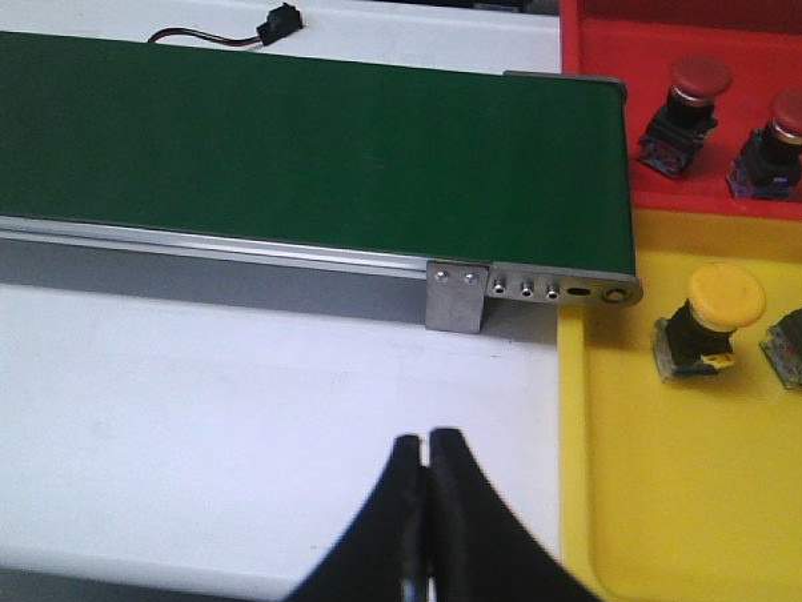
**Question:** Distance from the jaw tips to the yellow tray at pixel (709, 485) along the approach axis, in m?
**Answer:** Around 0.195 m to go.

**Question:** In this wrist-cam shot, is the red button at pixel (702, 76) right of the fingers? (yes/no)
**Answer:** Yes

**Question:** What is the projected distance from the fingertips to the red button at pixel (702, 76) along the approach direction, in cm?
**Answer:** Approx. 33.4 cm.

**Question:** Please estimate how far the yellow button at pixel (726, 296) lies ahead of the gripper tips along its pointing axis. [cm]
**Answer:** Approx. 20.7 cm.

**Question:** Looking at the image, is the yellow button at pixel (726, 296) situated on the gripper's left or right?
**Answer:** My answer: right.

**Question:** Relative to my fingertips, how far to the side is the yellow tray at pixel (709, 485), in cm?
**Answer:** Roughly 14.6 cm right.

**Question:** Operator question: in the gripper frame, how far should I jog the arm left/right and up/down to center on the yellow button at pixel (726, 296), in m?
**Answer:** The gripper should go 0.144 m right and 0.039 m down.

